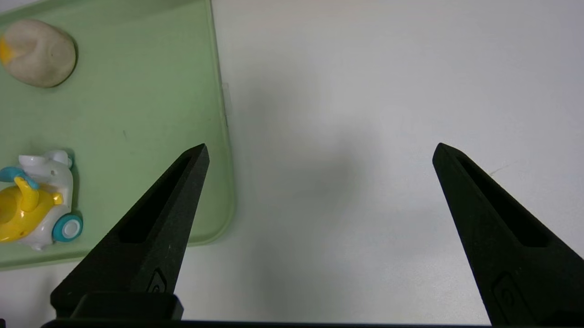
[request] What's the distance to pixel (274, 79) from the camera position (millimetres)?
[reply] Roughly 264 mm.
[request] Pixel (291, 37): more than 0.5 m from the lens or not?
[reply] No
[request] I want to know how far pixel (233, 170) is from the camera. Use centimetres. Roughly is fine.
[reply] I'd estimate 26 cm.
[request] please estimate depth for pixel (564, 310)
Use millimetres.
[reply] I'd say 59 mm.
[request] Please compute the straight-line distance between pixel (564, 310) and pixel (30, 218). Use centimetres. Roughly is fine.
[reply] Approximately 33 cm.
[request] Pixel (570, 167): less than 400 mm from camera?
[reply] Yes
